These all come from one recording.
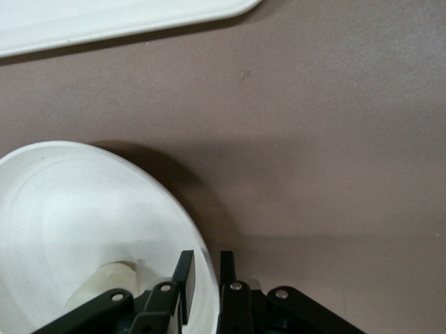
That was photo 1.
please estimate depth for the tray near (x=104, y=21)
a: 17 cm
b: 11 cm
a
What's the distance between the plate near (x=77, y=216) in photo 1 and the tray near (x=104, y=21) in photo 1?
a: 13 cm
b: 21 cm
a
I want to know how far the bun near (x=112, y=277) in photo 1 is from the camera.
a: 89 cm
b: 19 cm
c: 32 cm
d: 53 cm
b
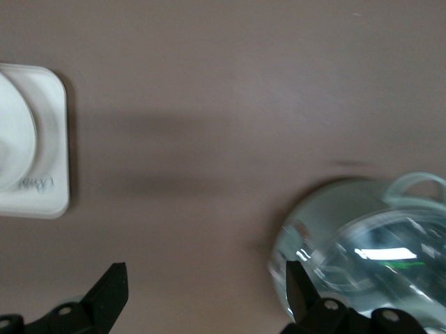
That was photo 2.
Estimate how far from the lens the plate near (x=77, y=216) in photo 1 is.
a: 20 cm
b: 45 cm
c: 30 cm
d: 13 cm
a
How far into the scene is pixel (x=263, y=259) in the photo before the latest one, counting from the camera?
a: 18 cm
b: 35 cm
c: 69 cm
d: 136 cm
a
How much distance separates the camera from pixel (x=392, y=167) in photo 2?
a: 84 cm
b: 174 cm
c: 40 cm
c
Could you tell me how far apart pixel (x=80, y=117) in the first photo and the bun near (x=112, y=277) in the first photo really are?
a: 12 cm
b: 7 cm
a
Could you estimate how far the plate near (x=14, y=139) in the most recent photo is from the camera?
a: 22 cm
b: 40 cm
b
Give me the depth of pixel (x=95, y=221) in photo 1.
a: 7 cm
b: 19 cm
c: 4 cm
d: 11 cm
b
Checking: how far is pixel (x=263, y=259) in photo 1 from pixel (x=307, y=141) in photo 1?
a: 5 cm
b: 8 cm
b
